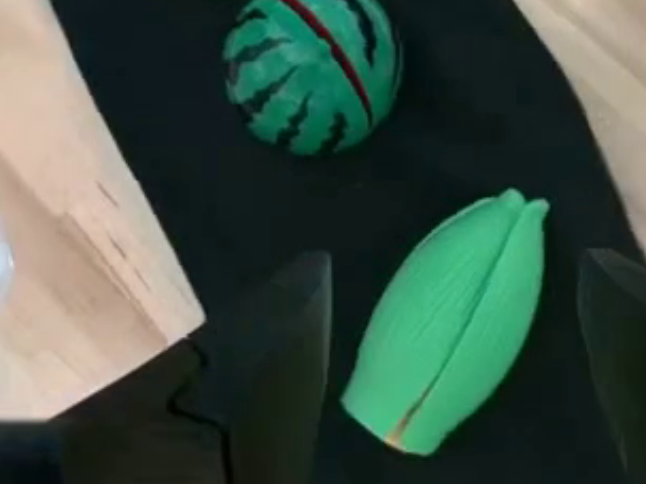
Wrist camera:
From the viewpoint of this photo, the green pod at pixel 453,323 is 22.1 cm away.
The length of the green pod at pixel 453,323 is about 9.6 cm.
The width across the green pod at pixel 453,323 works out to 4.9 cm.
